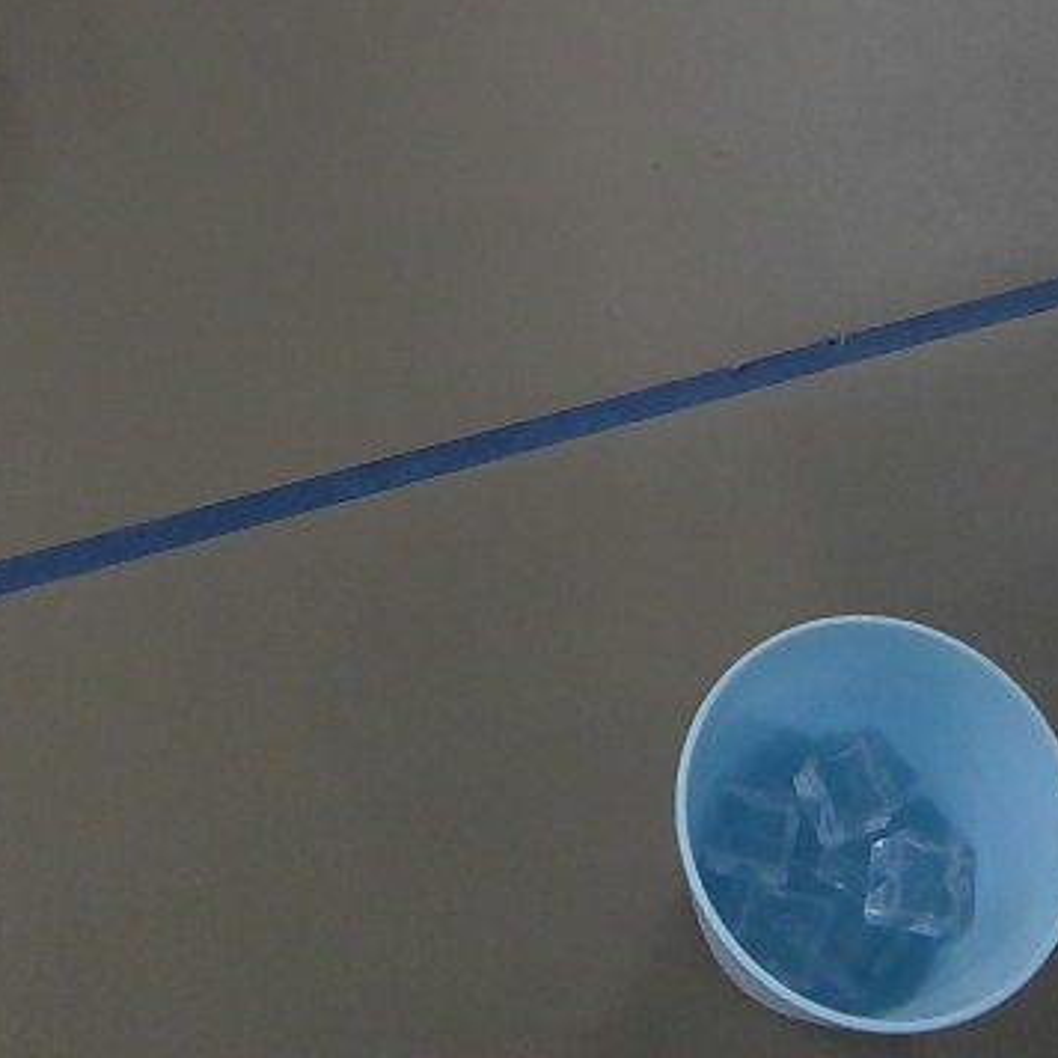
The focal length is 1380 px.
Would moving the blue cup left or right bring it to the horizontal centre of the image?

Left.

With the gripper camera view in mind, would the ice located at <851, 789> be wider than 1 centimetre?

Yes.

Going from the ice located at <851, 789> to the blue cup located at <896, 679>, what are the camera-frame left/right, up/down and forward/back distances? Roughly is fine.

Right 1 centimetre, then up 3 centimetres, then back 2 centimetres.

